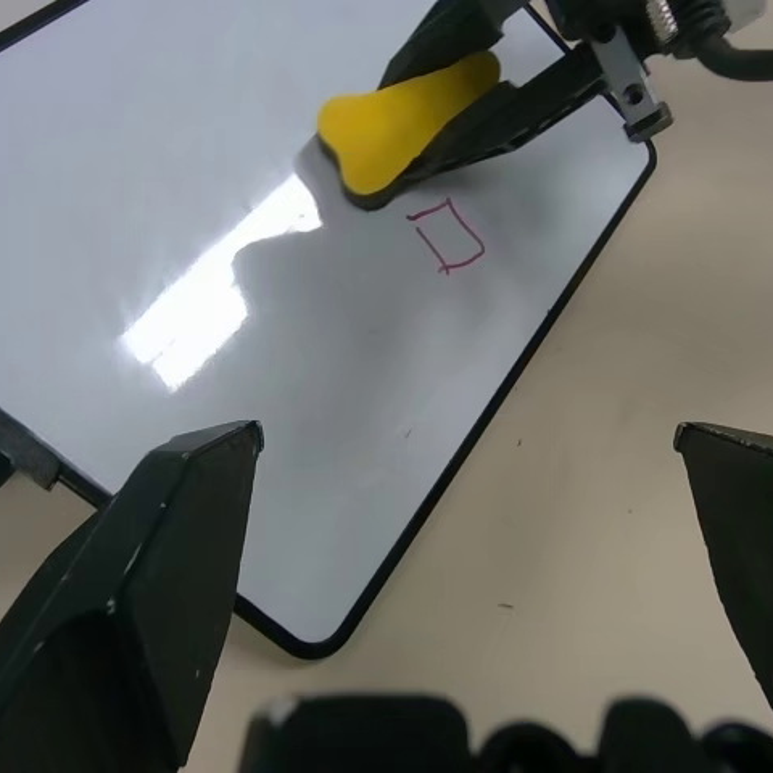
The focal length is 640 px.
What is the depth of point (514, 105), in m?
0.189
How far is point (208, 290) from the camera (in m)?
0.189
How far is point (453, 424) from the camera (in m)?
0.216
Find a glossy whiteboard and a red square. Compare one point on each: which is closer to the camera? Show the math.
Glossy whiteboard: pixel (147, 192), depth ~ 18.9 cm
Red square: pixel (448, 235), depth ~ 23.2 cm
Comparison: 18.9 < 23.2
Closer to the camera: glossy whiteboard
